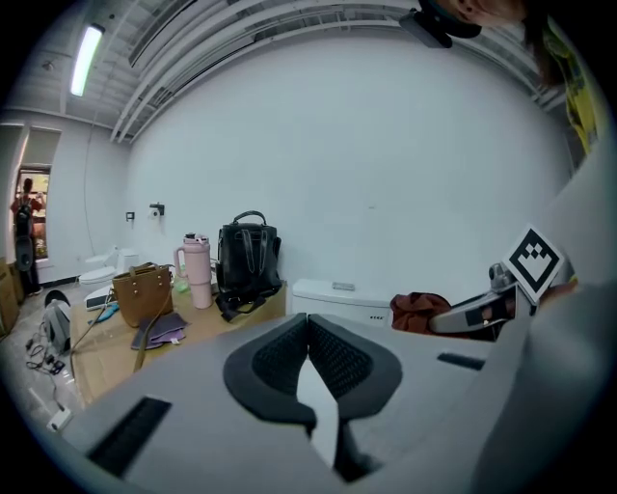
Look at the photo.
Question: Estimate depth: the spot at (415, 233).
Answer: 0.575 m.

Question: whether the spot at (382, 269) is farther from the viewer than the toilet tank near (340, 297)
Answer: Yes.

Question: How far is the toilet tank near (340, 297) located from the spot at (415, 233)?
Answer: 0.453 m.

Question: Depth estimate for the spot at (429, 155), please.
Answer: 0.518 m.

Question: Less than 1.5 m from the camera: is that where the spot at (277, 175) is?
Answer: Yes.

